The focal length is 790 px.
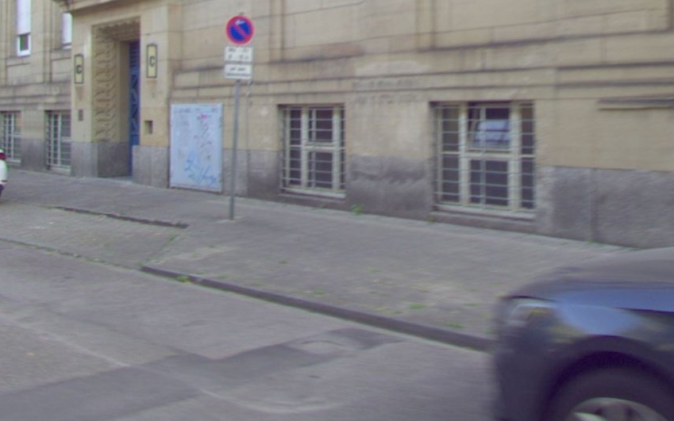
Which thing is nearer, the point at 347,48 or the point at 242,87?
the point at 347,48

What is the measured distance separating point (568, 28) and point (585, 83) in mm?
698

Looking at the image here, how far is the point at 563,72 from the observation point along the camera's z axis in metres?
8.75

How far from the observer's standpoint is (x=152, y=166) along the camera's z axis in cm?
1595

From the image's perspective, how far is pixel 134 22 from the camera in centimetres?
1639

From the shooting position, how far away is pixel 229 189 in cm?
1398

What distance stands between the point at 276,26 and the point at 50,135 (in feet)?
32.3

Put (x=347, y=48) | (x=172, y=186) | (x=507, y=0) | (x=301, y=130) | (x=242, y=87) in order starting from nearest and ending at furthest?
(x=507, y=0)
(x=347, y=48)
(x=301, y=130)
(x=242, y=87)
(x=172, y=186)

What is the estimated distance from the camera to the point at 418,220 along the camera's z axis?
10.5 meters

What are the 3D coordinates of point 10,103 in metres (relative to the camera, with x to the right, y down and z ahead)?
(-8.95, -2.88, 22.10)

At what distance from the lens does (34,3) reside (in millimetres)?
20639

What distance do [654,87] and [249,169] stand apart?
23.8 feet

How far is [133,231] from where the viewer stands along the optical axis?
445 inches

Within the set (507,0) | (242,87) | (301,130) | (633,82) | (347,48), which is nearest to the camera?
(633,82)

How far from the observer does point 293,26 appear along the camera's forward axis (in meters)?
12.7

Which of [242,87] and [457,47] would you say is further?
[242,87]

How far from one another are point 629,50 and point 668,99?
2.35 ft

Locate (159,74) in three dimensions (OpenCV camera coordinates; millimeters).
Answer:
(-3455, -2582, 15518)

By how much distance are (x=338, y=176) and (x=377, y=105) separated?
149 centimetres

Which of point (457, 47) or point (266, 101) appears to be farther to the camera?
point (266, 101)

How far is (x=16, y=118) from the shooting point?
23.1m

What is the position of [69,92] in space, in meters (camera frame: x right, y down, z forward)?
(-6.35, -2.76, 19.04)

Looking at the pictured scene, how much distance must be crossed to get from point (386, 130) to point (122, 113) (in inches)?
364
